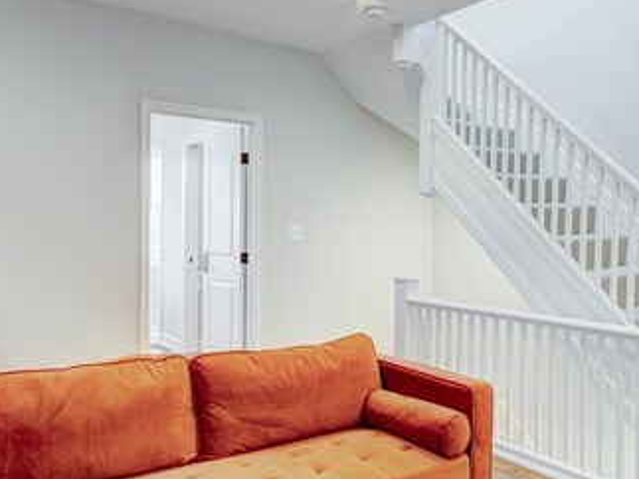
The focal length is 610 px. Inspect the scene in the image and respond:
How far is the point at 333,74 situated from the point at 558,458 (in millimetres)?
3197

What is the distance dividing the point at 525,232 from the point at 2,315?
298cm

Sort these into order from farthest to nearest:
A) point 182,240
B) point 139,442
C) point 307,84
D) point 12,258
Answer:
1. point 182,240
2. point 307,84
3. point 12,258
4. point 139,442

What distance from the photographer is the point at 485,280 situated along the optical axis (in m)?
5.02

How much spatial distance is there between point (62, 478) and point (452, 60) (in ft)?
10.9

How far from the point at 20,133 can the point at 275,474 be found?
257 centimetres

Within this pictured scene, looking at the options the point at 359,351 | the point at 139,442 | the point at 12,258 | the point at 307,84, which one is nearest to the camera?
the point at 139,442

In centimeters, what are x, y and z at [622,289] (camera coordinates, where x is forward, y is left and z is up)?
(343, -177, -29)

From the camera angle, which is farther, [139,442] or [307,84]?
[307,84]

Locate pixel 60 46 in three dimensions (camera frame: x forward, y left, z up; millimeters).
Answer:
(3739, 1500, 1131)

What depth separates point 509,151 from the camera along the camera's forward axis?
4.10 m

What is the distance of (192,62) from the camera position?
4.21m

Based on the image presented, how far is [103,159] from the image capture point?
12.8 ft

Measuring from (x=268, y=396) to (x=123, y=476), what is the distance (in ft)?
1.85

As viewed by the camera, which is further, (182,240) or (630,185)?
(182,240)

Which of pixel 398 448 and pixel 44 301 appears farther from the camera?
pixel 44 301

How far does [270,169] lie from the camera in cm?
455

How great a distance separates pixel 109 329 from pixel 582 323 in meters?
2.77

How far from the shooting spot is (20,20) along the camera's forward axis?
3615mm

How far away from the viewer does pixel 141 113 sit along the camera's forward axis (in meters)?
4.01

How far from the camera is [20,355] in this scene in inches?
143

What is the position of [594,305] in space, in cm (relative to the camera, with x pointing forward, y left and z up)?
(307, -143, -34)

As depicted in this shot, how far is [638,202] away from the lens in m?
2.97
